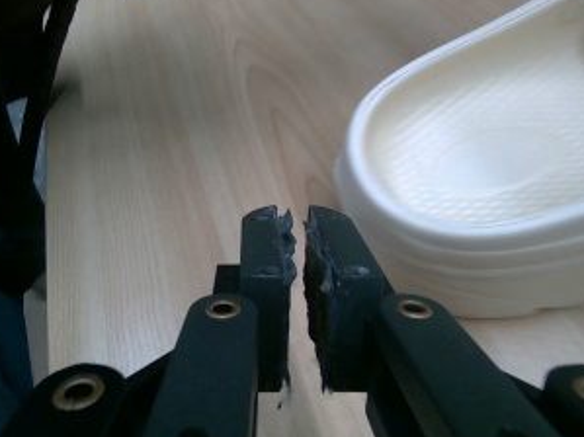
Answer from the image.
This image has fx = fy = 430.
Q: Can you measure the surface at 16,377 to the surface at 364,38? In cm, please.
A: 23.6 centimetres.
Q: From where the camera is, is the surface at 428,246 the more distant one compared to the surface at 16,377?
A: No.
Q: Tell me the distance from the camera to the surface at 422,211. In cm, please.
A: 16.8 centimetres.
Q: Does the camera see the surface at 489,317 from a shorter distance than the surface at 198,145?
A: Yes.
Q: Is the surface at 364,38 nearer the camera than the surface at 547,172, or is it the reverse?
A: The surface at 547,172.
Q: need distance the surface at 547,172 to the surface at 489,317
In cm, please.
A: 6.6 centimetres.
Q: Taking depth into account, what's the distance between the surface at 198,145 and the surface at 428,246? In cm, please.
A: 12.6 centimetres.
